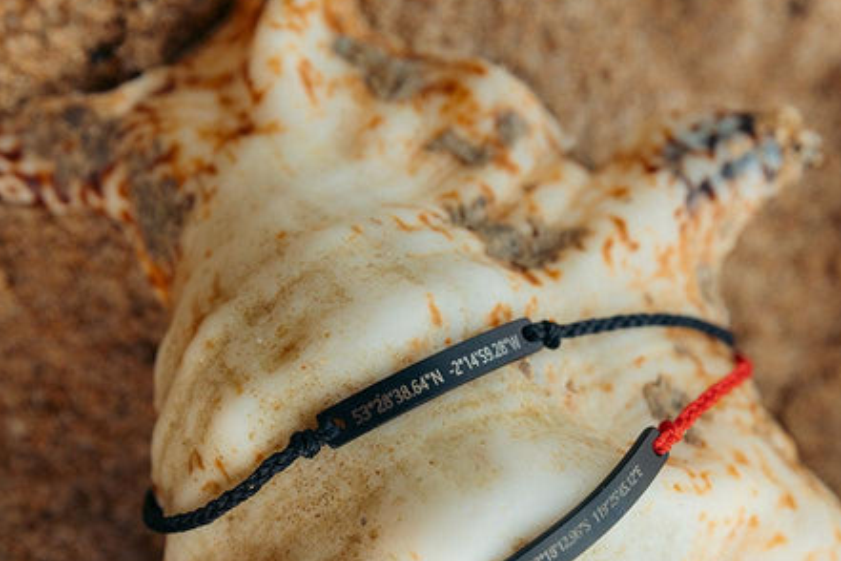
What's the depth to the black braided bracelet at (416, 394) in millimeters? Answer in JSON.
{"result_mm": 273}

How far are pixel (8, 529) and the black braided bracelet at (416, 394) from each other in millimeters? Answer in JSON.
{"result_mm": 126}

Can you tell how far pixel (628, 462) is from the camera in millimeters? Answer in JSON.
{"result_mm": 279}

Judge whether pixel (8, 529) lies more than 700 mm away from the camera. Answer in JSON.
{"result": false}

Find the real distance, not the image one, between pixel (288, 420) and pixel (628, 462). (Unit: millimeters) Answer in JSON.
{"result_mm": 55}

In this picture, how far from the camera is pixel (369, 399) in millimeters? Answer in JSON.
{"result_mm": 272}

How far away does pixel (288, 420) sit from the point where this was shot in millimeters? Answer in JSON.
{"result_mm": 275}

